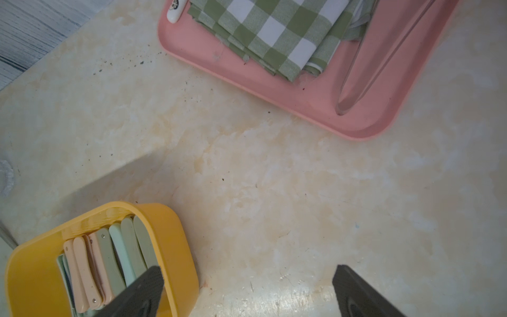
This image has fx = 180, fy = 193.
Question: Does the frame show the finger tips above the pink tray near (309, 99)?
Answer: no

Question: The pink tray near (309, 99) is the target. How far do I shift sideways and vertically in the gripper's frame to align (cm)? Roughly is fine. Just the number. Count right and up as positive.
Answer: [+6, +6]

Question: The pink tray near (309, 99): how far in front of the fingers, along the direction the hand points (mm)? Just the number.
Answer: 140

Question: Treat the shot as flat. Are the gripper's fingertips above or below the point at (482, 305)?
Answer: above

